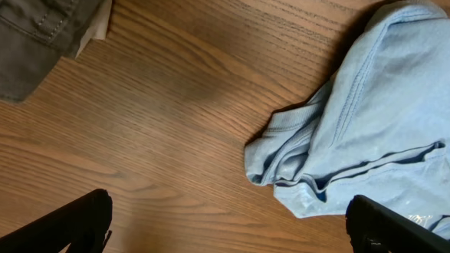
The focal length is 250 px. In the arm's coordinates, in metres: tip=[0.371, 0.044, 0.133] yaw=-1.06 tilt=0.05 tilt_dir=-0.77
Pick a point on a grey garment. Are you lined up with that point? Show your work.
Grey garment: pixel (40, 8)
Where the gripper would land: (223, 87)
Error right in the image ≈ -0.089 m
Error up in the image ≈ 0.066 m
Image right, in the arm's axes = (cos(yaw), sin(yaw)) = (cos(-1.06), sin(-1.06)) = (0.489, -0.872)
Image up, in the arm's axes = (-sin(yaw), cos(yaw)) = (0.872, 0.489)
Move = error right · image right + error up · image up = -0.089 · (0.489, -0.872) + 0.066 · (0.872, 0.489) = (0.014, 0.110) m
Target = tip + move = (0.371, 0.044) + (0.014, 0.110) = (0.385, 0.154) m
Length of the move = √(0.014² + 0.110²) = 0.111 m
Lined up (within 0.02 m)? 0.111 ≥ 0.02, so no
